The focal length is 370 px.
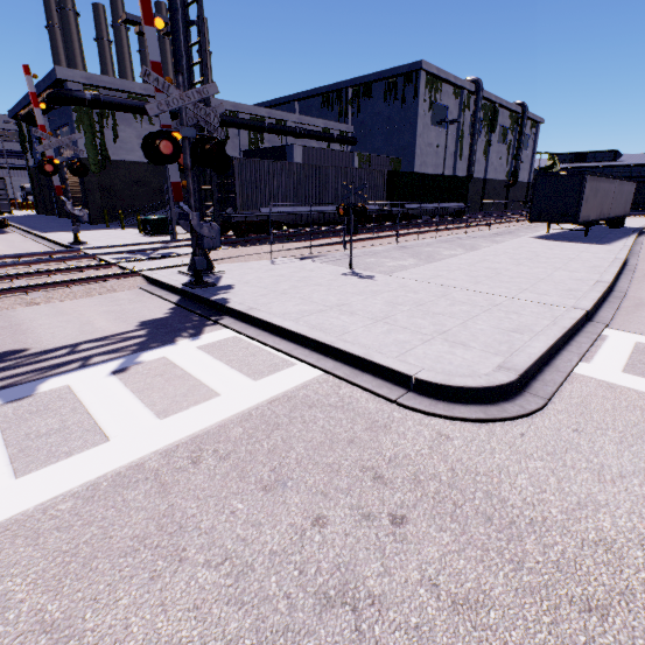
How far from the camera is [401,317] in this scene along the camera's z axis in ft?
25.1

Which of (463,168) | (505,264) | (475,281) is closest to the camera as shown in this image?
(475,281)

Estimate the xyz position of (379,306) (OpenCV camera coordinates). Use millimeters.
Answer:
(1306, -386, 8422)

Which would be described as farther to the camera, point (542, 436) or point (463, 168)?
point (463, 168)

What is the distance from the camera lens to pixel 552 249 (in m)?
17.4

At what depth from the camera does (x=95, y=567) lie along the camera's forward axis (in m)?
2.92

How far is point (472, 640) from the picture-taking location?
95.2 inches

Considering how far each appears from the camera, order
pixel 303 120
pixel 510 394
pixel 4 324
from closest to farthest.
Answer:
1. pixel 510 394
2. pixel 4 324
3. pixel 303 120

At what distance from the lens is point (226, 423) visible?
4.63 meters

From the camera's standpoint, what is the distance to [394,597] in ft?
8.77

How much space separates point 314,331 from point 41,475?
4190 millimetres

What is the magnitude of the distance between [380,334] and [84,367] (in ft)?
16.2

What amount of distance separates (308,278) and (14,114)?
45.3 metres

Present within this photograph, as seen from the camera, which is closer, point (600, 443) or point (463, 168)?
point (600, 443)

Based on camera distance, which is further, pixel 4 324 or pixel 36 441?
pixel 4 324

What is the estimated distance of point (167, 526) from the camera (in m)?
3.25

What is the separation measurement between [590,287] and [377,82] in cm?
4176

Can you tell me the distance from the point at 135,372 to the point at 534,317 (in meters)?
7.56

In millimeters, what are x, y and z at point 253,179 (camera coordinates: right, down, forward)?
(-3507, -7391, 18925)

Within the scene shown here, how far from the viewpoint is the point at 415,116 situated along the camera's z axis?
129 feet

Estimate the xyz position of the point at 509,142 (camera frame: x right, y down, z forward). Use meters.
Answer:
(30.10, -29.00, 58.14)

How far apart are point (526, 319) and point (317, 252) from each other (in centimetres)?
982

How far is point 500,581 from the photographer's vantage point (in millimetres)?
2767
